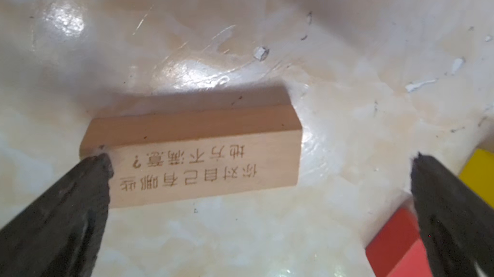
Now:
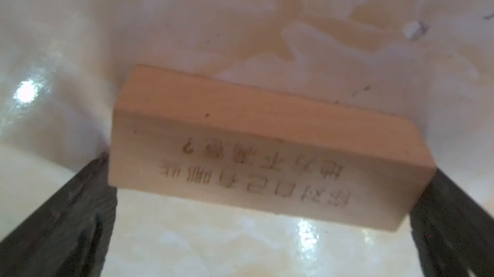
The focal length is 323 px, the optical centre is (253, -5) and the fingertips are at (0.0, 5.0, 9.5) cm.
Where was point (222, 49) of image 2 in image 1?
[140, 90]
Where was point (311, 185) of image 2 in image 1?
[227, 166]
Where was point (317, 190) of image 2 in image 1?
[232, 168]
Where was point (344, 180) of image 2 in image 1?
[248, 156]
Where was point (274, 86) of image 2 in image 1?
[178, 108]
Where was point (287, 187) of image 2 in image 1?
[212, 172]
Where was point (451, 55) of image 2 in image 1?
[289, 66]
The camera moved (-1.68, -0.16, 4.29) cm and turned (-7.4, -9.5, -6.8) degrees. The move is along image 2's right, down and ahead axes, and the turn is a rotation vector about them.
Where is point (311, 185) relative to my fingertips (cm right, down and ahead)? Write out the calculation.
In image 1: (227, 166)
Lens distortion: small
Corrected for the turn = (227, 166) rotated by (7.4, 9.5, 6.8) degrees = (264, 114)
Parallax in y = 114 - 185 = -71 px
Pixels from centre = 114 - (-5) = 119 px
Depth = (focal length * move down - pixels from centre * move ahead) / parallax = (323 * (-0.16) - 119 * 4.29) / (-71) = (-51.68 - 510.51) / (-71) = -562.19 / (-71) = 7.9 cm
Right of the camera: about 1.4 cm
Down from the camera: about 4.4 cm
Offset = (right, down, depth) - fingertips = (1.4, 4.4, 7.9) - (0.0, 5.0, 9.5) = (1.4, -0.6, -1.6) cm
Would the fingertips close on that exact spot? maybe
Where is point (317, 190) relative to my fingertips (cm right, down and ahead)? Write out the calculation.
In image 1: (232, 168)
Lens distortion: small
Corrected for the turn = (232, 168) rotated by (7.4, 9.5, 6.8) degrees = (268, 117)
Parallax in y = 117 - 190 = -73 px
Pixels from centre = 117 - (-5) = 122 px
Depth = (focal length * move down - pixels from centre * move ahead) / parallax = (323 * (-0.16) - 122 * 4.29) / (-73) = (-51.68 - 523.38) / (-73) = -575.06 / (-73) = 7.9 cm
Right of the camera: about 1.6 cm
Down from the camera: about 4.5 cm
Offset = (right, down, depth) - fingertips = (1.6, 4.5, 7.9) - (0.0, 5.0, 9.5) = (1.6, -0.5, -1.6) cm
Would the fingertips close on that exact spot? maybe
